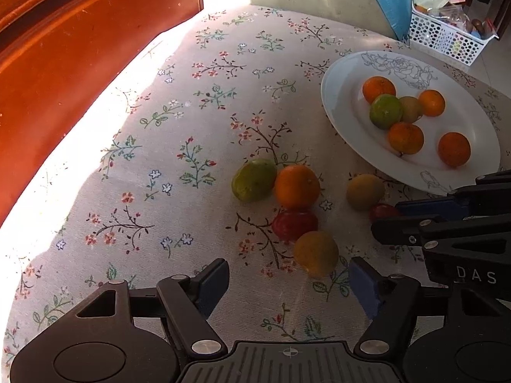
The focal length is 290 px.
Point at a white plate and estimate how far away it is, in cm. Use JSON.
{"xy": [422, 170], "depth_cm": 22.3}
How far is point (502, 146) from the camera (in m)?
0.27
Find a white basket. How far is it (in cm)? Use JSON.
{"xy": [428, 32], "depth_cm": 98.6}
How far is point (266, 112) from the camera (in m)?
0.26
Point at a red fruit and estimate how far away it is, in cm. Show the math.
Pixel: (289, 226)
Opposite edges: (271, 226), (317, 226)
Span in the image = 317 − 271 = 46 px
True span ≈ 3.1 cm
Depth = focal length × true span / span in the image = 290 × 3.1 / 46 = 19.5 cm
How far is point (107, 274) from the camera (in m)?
0.17
